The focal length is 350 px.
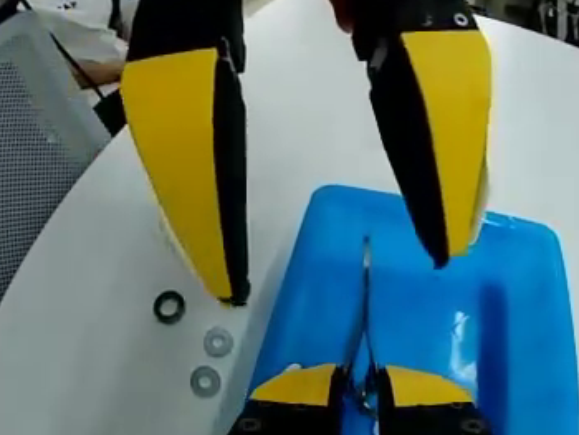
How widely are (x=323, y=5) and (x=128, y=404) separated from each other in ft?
1.947

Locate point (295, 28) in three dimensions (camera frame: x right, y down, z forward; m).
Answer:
(-0.003, -0.261, 0.438)

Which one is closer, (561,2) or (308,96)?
(308,96)

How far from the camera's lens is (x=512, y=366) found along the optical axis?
0.441ft

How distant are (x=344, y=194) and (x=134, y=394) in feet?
0.490

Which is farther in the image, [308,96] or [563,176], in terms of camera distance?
[308,96]

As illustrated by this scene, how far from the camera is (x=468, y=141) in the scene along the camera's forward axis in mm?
60

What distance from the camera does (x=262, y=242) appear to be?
20.9cm

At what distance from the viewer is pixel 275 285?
190 mm

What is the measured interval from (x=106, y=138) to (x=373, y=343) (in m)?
0.289

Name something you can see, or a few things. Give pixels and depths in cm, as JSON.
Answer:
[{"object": "container", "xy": [513, 321], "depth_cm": 14.7}]

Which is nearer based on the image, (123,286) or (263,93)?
(123,286)

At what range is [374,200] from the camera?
15.6 centimetres

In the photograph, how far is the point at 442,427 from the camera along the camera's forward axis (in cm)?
6.5

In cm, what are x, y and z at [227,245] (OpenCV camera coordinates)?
(-1.2, 0.5, 6.5)

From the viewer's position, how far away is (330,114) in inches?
11.46

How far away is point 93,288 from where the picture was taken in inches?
7.65

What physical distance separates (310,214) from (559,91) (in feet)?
1.329
